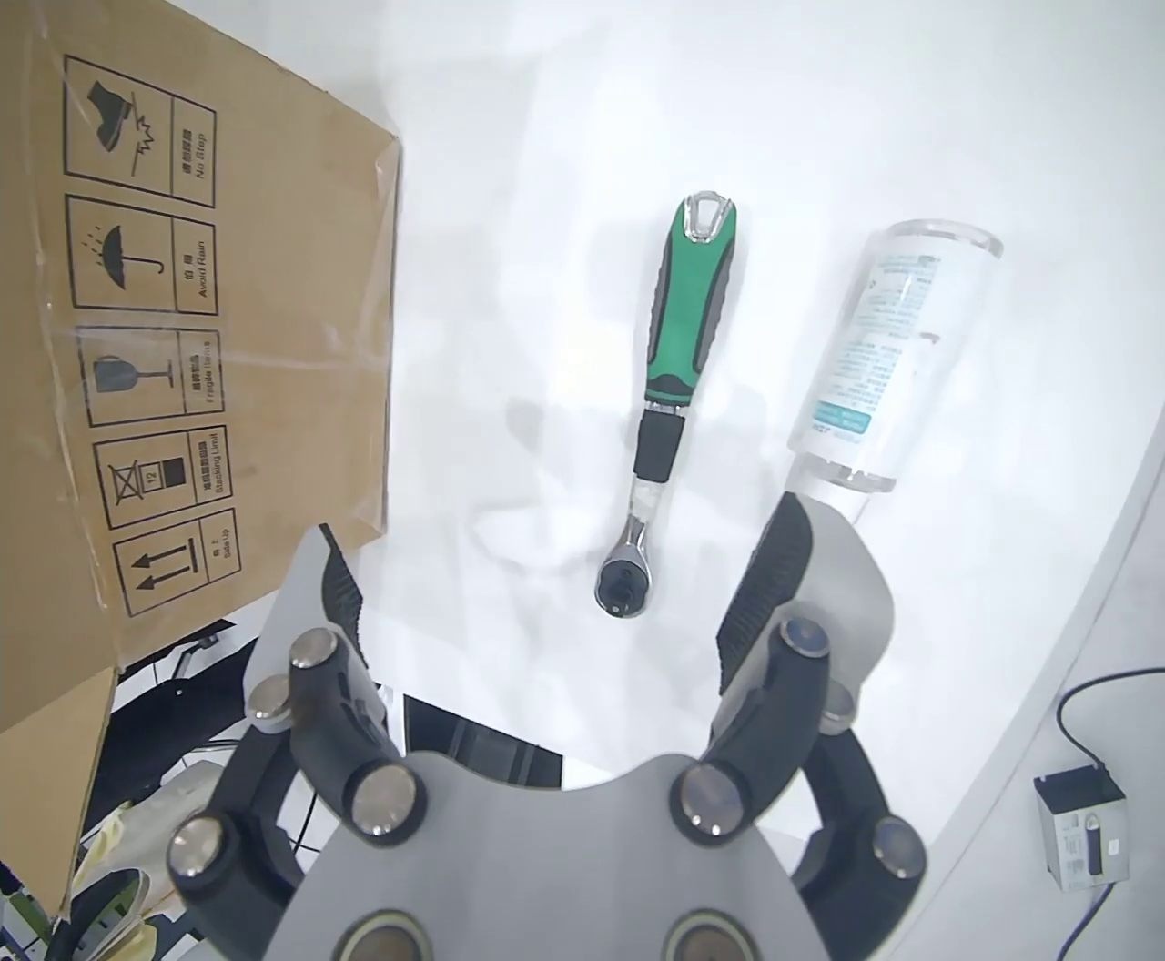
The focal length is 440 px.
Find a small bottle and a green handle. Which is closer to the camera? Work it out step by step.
Small bottle: at (887, 365), depth ≈ 15.9 cm
Green handle: at (697, 251), depth ≈ 18.1 cm
Comparison: 15.9 < 18.1
Closer: small bottle
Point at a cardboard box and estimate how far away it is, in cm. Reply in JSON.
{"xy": [196, 221], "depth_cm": 15.9}
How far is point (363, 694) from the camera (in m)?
0.076
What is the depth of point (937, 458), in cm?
19.1
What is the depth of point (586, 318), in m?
0.228
